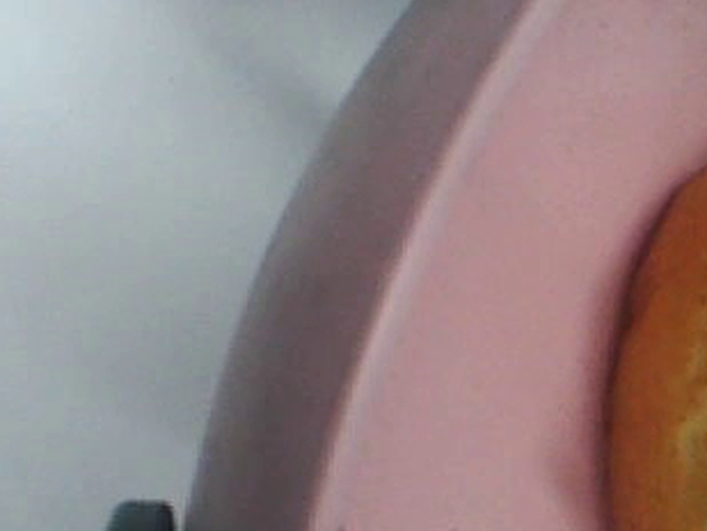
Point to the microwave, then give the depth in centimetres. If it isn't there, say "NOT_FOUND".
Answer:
NOT_FOUND
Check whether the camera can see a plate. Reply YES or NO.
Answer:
YES.
